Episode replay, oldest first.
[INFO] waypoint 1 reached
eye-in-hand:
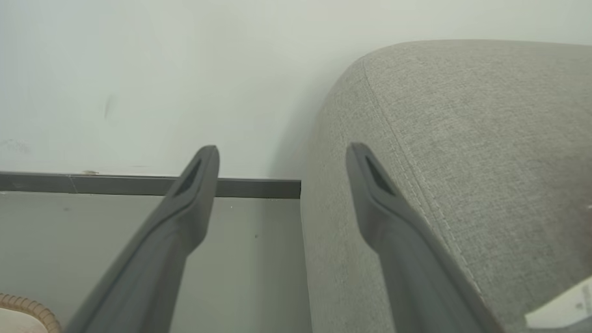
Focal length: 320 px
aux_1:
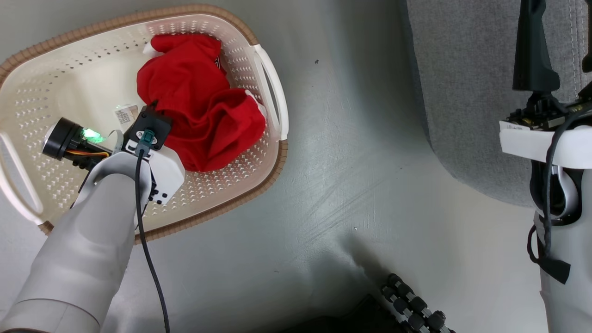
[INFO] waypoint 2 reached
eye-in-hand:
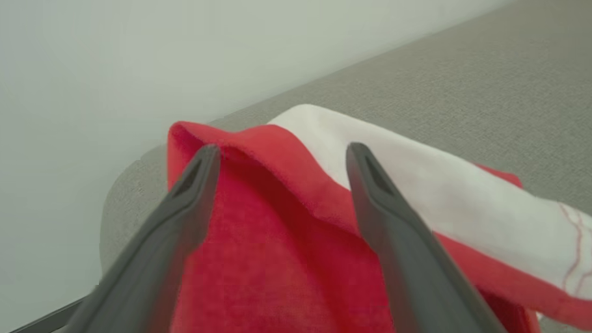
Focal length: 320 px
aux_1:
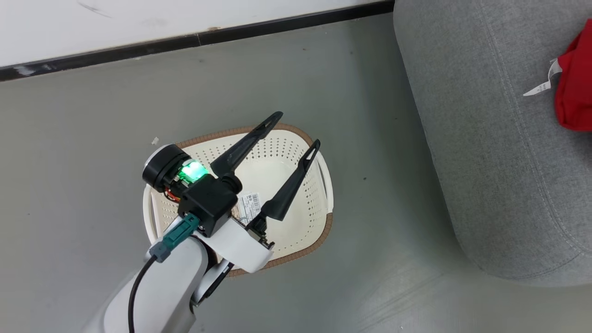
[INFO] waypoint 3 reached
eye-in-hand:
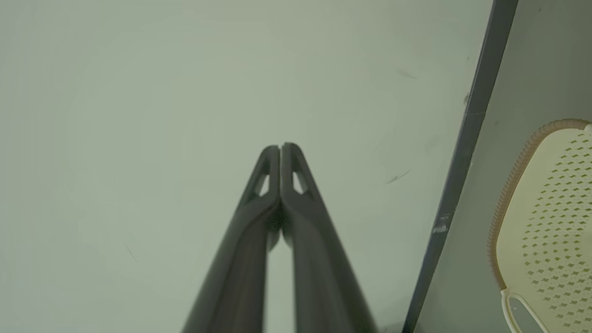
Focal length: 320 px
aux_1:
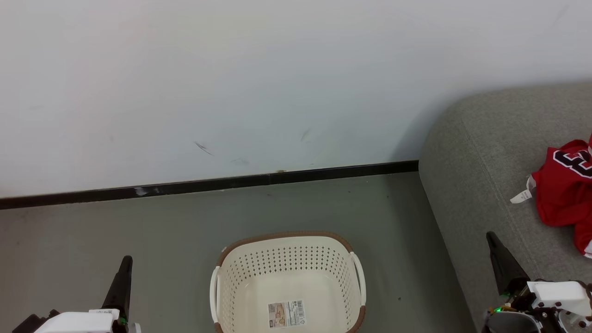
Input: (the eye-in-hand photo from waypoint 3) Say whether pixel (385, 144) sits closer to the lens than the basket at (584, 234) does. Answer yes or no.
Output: No
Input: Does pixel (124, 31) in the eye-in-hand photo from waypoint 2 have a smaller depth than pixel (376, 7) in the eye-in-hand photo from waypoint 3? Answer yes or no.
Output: Yes
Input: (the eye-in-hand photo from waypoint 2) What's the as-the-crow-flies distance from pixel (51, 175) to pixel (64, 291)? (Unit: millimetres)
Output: About 249mm
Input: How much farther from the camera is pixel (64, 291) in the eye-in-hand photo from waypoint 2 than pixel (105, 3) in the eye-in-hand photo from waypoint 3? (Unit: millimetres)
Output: 115mm
